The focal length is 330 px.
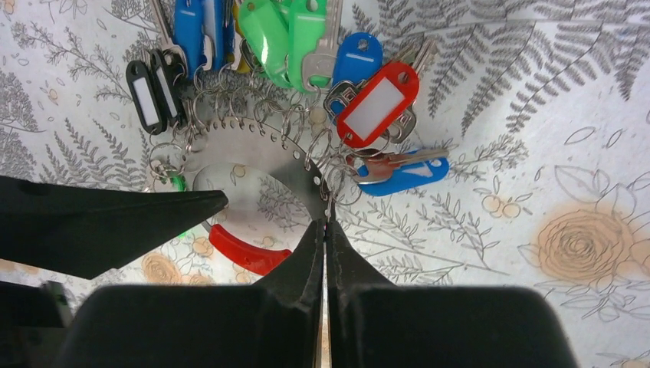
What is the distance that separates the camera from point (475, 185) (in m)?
0.174

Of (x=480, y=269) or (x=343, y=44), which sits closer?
(x=343, y=44)

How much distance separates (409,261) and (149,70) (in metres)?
0.193

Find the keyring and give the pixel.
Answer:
(253,149)

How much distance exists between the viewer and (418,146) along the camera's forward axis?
0.580 feet

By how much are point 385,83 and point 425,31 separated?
0.099 feet

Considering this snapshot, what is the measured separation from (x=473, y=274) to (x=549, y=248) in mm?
41

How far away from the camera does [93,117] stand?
24.3cm

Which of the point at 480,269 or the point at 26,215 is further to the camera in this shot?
the point at 480,269

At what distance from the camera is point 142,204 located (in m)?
0.139

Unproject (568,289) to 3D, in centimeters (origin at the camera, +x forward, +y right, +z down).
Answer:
(17.6, 12.9, 5.4)

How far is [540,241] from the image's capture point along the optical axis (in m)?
0.173

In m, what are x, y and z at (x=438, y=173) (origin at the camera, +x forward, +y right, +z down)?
(0.168, 0.056, -0.007)

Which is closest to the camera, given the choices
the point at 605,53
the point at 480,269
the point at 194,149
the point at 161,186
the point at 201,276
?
the point at 605,53

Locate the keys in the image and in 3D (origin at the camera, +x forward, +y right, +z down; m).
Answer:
(283, 38), at (0.173, -0.023, -0.078)

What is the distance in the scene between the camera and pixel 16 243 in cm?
11.4

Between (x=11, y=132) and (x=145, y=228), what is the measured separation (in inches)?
9.18

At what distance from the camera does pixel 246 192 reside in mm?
221

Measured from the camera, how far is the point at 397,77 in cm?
16.2
